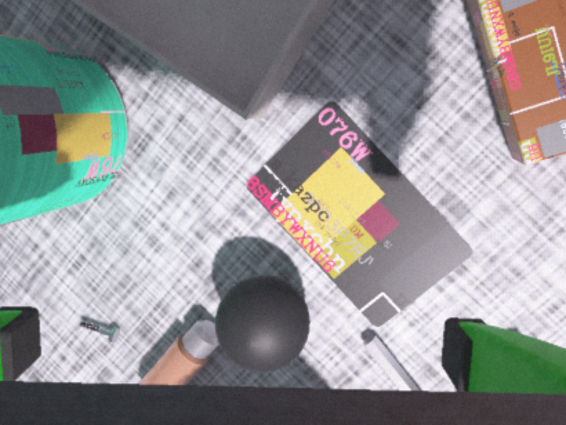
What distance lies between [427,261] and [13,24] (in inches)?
8.54

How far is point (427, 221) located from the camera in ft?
0.678

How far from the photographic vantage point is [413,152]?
8.00 inches

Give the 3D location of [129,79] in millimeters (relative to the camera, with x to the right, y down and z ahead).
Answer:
(-69, -60, 228)

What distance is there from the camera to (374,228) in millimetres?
213

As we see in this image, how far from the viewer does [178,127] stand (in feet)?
0.743

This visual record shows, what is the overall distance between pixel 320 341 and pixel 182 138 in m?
0.111

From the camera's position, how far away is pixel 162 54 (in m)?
0.201

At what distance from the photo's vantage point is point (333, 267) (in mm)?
221

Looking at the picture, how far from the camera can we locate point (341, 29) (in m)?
0.201

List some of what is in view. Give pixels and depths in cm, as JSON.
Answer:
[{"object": "bolt", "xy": [109, 333], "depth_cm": 25.0}, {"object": "plug", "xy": [184, 356], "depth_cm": 22.9}, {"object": "ball", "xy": [262, 323], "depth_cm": 19.4}, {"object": "card", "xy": [358, 215], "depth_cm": 21.3}]

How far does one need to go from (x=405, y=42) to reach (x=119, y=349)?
19.9cm

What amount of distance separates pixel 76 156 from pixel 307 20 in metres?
0.102

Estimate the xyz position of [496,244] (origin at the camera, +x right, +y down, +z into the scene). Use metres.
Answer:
(0.086, 0.013, 0.202)

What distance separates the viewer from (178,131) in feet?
0.744
